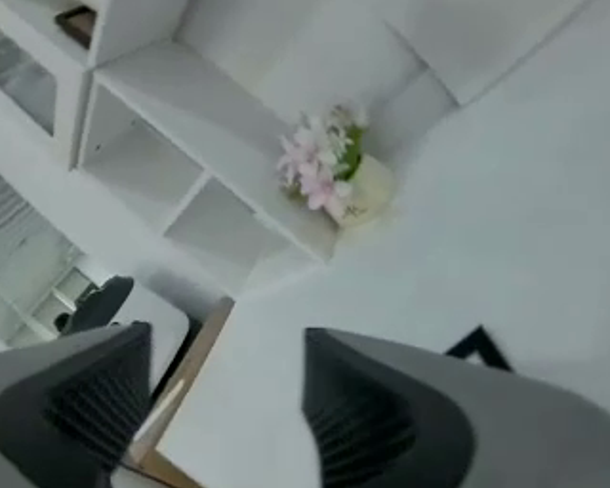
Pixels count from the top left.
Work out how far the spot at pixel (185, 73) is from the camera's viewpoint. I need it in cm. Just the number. 43.4
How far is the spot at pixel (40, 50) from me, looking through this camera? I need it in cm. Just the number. 26.3
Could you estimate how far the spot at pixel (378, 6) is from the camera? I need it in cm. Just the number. 37.9
